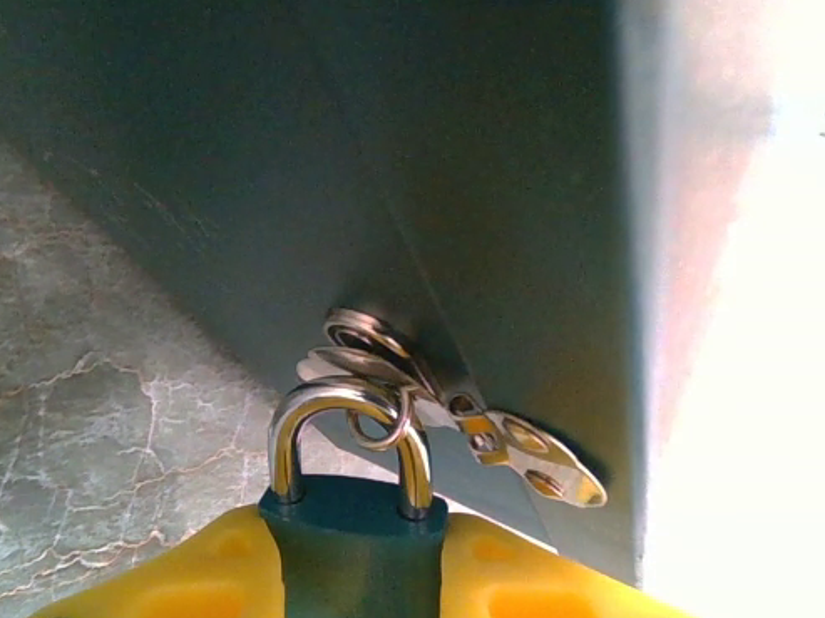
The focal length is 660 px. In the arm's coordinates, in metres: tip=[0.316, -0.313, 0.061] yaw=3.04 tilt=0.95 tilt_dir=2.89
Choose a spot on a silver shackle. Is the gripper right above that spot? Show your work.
Silver shackle: pixel (285, 449)
Going straight down, the gripper lands at: (146, 422)
Offset right in the picture ≈ -0.005 m, ignoring height (the point only appears right of the landing spot because of the viewpoint)
Offset up in the picture ≈ 0.021 m, ignoring height (the point only appears below the landing spot because of the viewpoint)
Picture right, in the arm's axes = (cos(yaw), sin(yaw)) = (cos(3.04), sin(3.04)) = (-0.995, 0.101)
Picture up, in the arm's axes = (-sin(yaw), cos(yaw)) = (-0.101, -0.995)
Move = offset right × picture right + offset up × picture up = -0.005 × (-0.995, 0.101) + 0.021 × (-0.101, -0.995) = (0.003, -0.021) m
Target = tip + move = (0.316, -0.313) + (0.003, -0.021) = (0.319, -0.334) m
Length of the move = √(0.003² + (-0.021)²) = 0.021 m
Lined up (within 0.02 m)? 0.021 ≥ 0.02, so no
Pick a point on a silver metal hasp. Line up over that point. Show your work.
Silver metal hasp: pixel (521, 451)
Going straight down, the gripper lands at: (146, 422)
Offset right in the picture ≈ 0.010 m
Offset up in the picture ≈ 0.023 m, ignoring height (the point only appears below the landing spot because of the viewpoint)
Picture right, in the arm's axes = (cos(yaw), sin(yaw)) = (cos(3.04), sin(3.04)) = (-0.995, 0.101)
Picture up, in the arm's axes = (-sin(yaw), cos(yaw)) = (-0.101, -0.995)
Move = offset right × picture right + offset up × picture up = 0.010 × (-0.995, 0.101) + 0.023 × (-0.101, -0.995) = (-0.012, -0.022) m
Target = tip + move = (0.316, -0.313) + (-0.012, -0.022) = (0.304, -0.335) m
Length of the move = √((-0.012)² + (-0.022)²) = 0.025 m
Lined up to begin with (within 0.02 m)? 0.025 ≥ 0.02, so no
